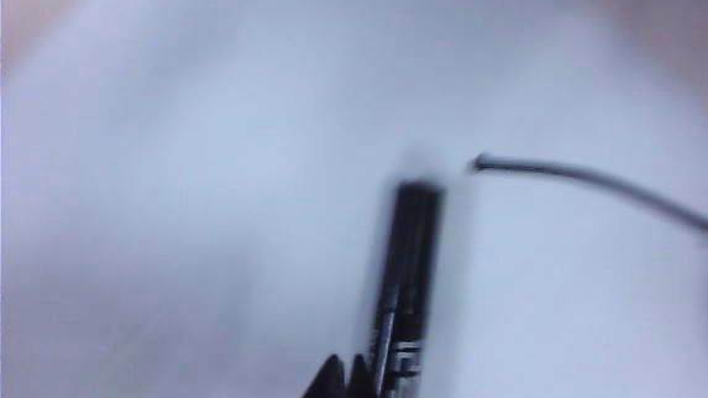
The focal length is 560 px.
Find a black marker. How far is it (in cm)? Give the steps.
Location: (402, 309)
Edge pixels: (376, 307), (427, 313)
Apparent size = sqrt((427 - 376)**2 + (313 - 307)**2) = 51 px
Actual size ~ 1.6 cm
Depth = focal length * actual size / apparent size = 560 * 1.6 / 51 = 17.6 cm
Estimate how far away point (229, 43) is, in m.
0.19
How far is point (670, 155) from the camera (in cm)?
18.4
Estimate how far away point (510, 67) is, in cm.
18.9
